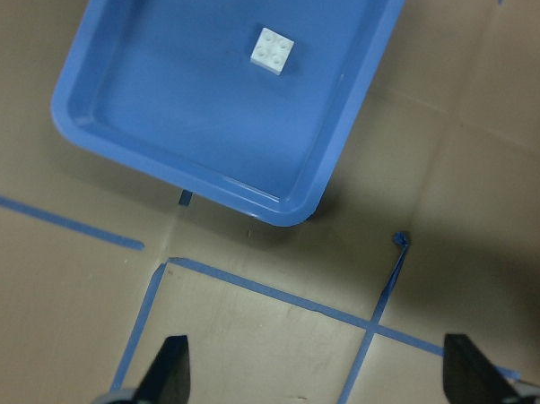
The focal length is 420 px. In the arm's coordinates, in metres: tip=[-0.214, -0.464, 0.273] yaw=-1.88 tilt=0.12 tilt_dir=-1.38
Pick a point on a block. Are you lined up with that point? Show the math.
Block: at (272, 49)
Spot straight below the gripper: (272, 230)
Error right in the picture ≈ 0.002 m
Error up in the picture ≈ 0.180 m
Picture right, in the arm's axes = (cos(yaw), sin(yaw)) = (cos(-1.88), sin(-1.88)) = (-0.304, -0.953)
Picture up, in the arm's axes = (-sin(yaw), cos(yaw)) = (0.953, -0.304)
Move = error right * picture right + error up * picture up = 0.002 * (-0.304, -0.953) + 0.180 * (0.953, -0.304) = (0.171, -0.057) m
Target = tip + move = (-0.214, -0.464) + (0.171, -0.057) = (-0.043, -0.521) m
Distance to move = sqrt(0.171^2 + (-0.057)^2) = 0.180 m
Lined up (within 0.02 m)? 0.180 >= 0.02, so no
